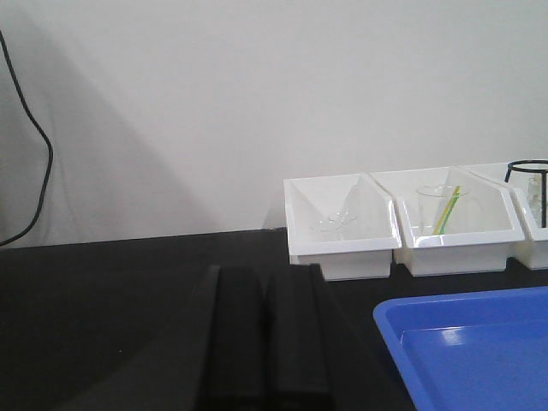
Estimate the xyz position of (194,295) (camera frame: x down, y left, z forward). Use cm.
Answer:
(2.6, 1.5, 9.9)

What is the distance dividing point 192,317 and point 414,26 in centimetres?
80.3

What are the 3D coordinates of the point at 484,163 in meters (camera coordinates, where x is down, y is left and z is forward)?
(-0.046, -0.431, 0.812)

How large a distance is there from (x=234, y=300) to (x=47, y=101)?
861 millimetres

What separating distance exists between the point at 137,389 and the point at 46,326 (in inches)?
22.45

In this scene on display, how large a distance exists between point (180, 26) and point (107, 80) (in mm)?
175

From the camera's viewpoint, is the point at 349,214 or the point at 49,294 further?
the point at 349,214

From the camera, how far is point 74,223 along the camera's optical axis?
879 millimetres

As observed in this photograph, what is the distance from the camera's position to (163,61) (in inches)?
31.60

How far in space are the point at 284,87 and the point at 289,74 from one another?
25 mm

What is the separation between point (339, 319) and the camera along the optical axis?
0.091 metres

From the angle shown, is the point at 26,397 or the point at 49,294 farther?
the point at 49,294

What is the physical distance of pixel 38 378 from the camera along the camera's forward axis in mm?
447

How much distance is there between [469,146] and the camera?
806 millimetres

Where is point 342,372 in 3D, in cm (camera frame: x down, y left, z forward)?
(3.3, -1.5, 7.4)

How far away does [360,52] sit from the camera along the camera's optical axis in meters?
0.780

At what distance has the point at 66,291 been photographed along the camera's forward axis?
2.140 ft

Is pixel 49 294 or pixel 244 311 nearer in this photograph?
pixel 244 311

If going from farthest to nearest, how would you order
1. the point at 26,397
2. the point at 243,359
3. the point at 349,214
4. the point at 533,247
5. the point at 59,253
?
the point at 59,253
the point at 349,214
the point at 533,247
the point at 26,397
the point at 243,359

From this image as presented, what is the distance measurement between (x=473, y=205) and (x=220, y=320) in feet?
2.031

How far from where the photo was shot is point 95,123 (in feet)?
2.737

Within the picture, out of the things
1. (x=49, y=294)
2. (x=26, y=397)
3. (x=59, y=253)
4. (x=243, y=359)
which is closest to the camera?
(x=243, y=359)

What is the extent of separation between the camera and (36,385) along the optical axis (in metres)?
0.435
